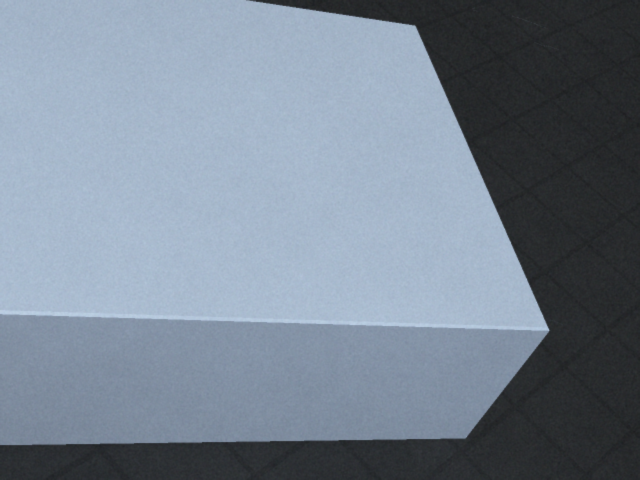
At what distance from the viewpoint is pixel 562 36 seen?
669mm

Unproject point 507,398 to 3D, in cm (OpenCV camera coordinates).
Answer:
(7.5, 6.3, 45.6)

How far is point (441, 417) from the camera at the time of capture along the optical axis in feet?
1.368

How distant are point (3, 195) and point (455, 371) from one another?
0.162 metres

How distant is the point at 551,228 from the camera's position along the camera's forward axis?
541mm

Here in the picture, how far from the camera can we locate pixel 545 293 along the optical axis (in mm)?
508

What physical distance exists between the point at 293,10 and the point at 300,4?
5.33 inches

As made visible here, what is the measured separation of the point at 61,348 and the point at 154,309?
0.096 ft

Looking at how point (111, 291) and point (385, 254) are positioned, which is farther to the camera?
point (385, 254)

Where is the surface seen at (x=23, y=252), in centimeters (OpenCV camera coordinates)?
(-8.6, 0.4, 33.1)

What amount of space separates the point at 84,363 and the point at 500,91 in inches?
13.11

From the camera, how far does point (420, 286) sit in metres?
0.380

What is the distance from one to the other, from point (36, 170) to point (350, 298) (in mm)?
106

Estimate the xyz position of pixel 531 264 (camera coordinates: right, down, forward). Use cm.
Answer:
(9.6, 1.1, 51.8)

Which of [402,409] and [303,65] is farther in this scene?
[303,65]

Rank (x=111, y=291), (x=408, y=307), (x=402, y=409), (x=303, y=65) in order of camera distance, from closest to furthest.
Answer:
(x=111, y=291)
(x=408, y=307)
(x=402, y=409)
(x=303, y=65)

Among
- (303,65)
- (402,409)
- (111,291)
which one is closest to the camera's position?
(111,291)

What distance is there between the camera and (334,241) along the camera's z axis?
380 millimetres

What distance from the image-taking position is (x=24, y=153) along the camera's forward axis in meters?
0.358

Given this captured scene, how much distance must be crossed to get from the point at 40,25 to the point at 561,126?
303 millimetres

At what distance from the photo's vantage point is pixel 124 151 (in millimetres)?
374

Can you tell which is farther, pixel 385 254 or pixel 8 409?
pixel 385 254

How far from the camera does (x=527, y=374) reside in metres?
0.470
